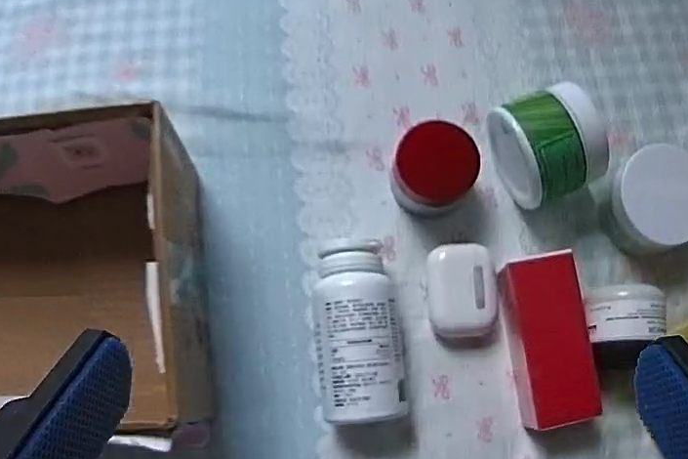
Which way should the camera pan to bring the red box at x=540, y=290 to the centre of the view, left or right?
Answer:
Right
Which side, left or right, should the arm veer to avoid clipping the red box at x=540, y=290?
Answer:
Left
